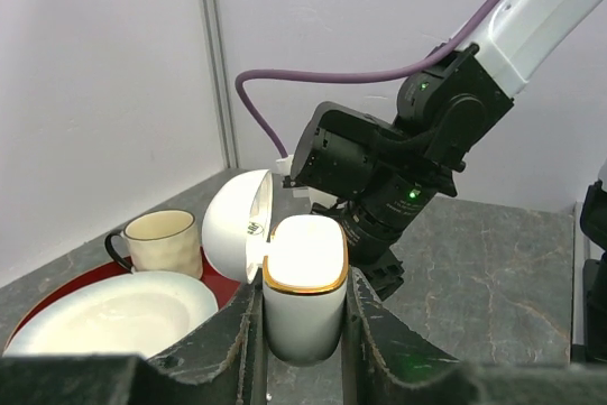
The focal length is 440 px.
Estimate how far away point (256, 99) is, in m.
0.95
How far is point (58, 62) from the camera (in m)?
0.67
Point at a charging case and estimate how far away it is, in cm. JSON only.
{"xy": [301, 256], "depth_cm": 11.7}
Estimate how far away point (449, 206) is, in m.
0.77
